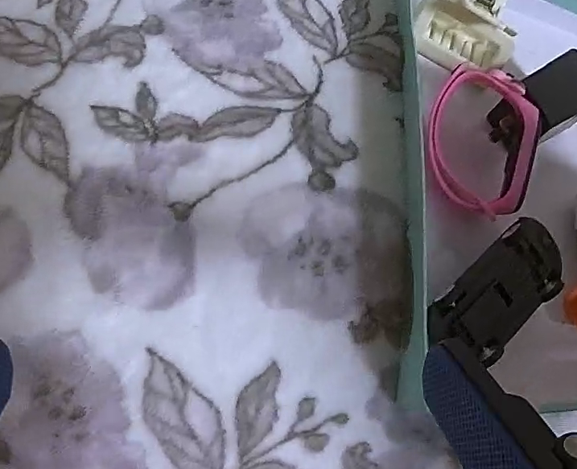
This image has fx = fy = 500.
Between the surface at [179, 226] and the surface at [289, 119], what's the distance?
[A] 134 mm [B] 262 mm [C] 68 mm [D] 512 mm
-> C
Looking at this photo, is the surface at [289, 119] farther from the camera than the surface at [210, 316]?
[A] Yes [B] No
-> A
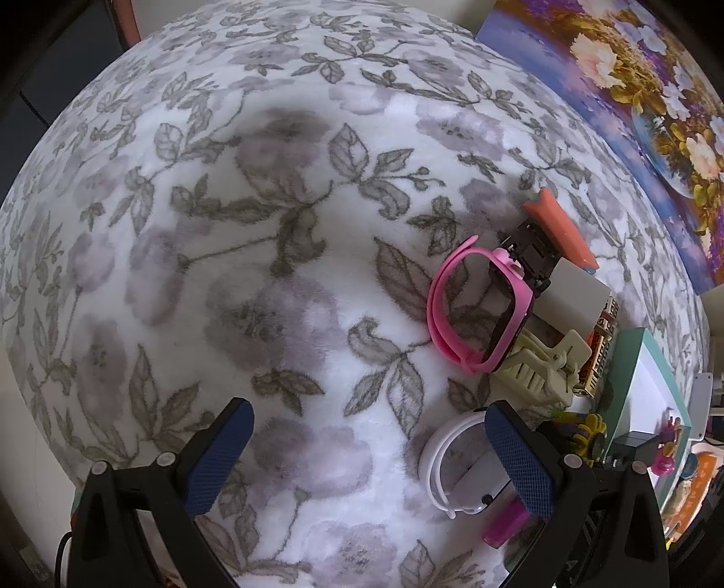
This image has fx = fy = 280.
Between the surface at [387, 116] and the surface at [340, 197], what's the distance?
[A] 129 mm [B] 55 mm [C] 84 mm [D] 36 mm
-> C
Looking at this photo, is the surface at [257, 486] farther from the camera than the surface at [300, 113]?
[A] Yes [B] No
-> B
